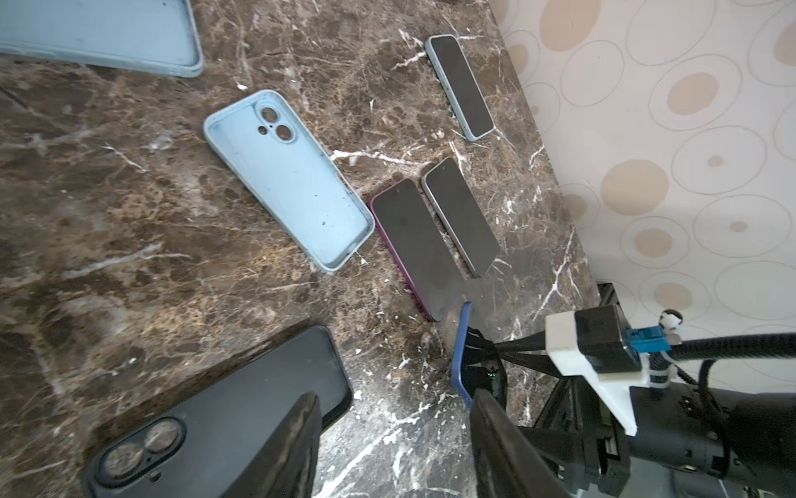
[request] If the photo were rotated 90 degrees counterclockwise, would the grey-edged phone at pixel x=449, y=192 appear above or below the black phone at pixel x=192, y=450? Answer in JSON.
[reply] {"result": "above"}
[request] To drag the black phone at pixel x=192, y=450 away from the grey-edged phone at pixel x=449, y=192, should I pull it leftward in the picture? Answer in JSON.
[reply] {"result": "yes"}
